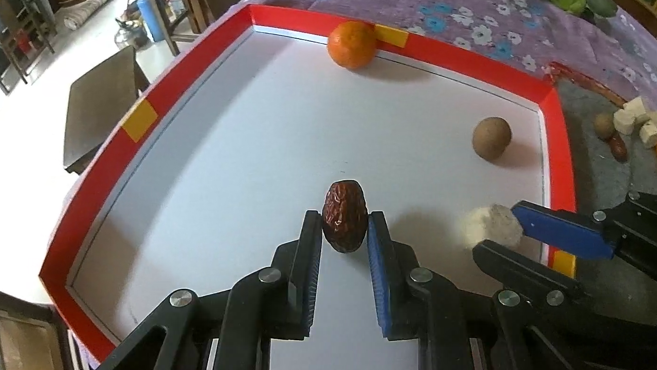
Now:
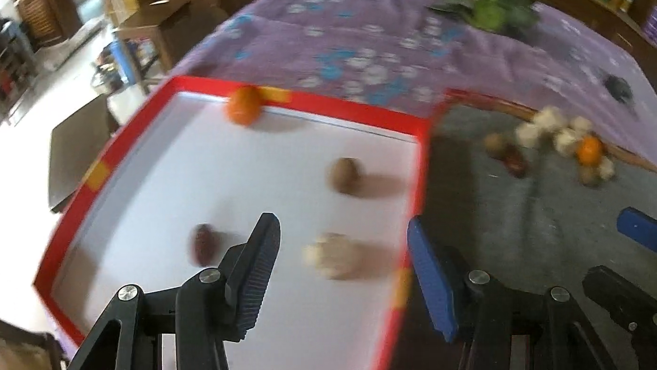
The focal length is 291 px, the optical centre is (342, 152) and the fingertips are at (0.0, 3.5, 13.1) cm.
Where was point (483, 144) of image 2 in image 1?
[592, 124]
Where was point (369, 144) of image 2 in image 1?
[497, 106]
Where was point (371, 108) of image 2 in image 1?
[502, 66]
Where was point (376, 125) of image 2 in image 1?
[502, 87]
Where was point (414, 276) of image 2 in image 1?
[574, 257]
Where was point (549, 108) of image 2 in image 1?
[638, 98]
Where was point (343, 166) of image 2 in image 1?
[497, 126]
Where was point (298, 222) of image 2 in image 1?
[439, 189]
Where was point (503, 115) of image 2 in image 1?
[600, 97]
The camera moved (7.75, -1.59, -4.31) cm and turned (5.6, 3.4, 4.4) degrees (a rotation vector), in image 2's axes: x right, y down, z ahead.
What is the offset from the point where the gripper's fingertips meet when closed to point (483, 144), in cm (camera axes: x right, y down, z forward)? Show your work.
Match in image 1: (592, 124)
Lens distortion: too large to triangulate
Estimated depth ≈ 24.7 cm
Right of the camera ≈ 13.0 cm
Down from the camera ≈ -0.7 cm
Offset = (right, down, depth) − fingertips = (13.0, -0.7, 24.7) − (0.0, 3.5, 13.1) = (13.0, -4.2, 11.6) cm
Between the fingers? no
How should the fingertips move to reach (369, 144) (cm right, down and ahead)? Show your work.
Match in image 1: (497, 106)
Lens distortion: too large to triangulate
Estimated depth ≈ 24.5 cm
Right of the camera = (x − centre x) × depth / focal length = (369 − 342) × 24.5 / 291 = 2.3 cm
Down from the camera = (y − centre y) × depth / focal length = (144 − 152) × 24.5 / 291 = -0.7 cm
Offset = (right, down, depth) − fingertips = (2.3, -0.7, 24.5) − (0.0, 3.5, 13.1) = (2.3, -4.2, 11.4) cm
Between the fingers? no
